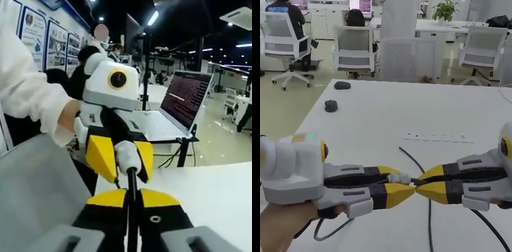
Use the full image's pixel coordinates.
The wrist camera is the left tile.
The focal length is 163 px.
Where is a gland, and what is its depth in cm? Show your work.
Pixel: (126, 156)
Edges: (116, 160), (138, 155)
Span in the image = √((138 - 116)² + (160 - 155)²) = 23 px
Real span ≈ 2.0 cm
Distance from the camera = focal length × real span / span in the image = 163 × 2.0 / 23 = 14.2 cm
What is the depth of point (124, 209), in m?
0.085
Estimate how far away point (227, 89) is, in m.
4.066
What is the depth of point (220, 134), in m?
3.097
